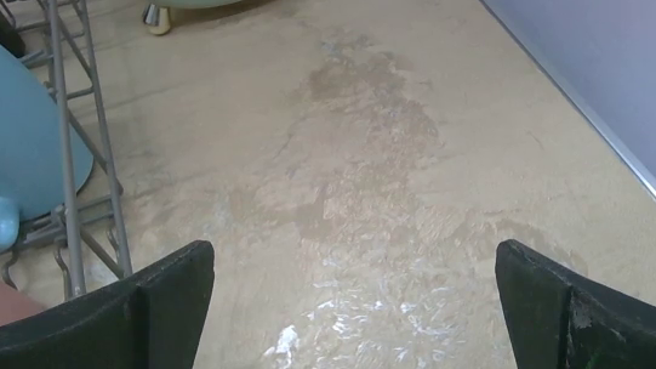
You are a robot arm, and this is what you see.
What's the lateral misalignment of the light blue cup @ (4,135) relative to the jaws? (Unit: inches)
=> Left: 7.8 inches
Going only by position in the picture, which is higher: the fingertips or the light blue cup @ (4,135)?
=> The light blue cup @ (4,135)
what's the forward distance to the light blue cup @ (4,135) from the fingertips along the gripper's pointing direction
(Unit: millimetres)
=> About 114 millimetres
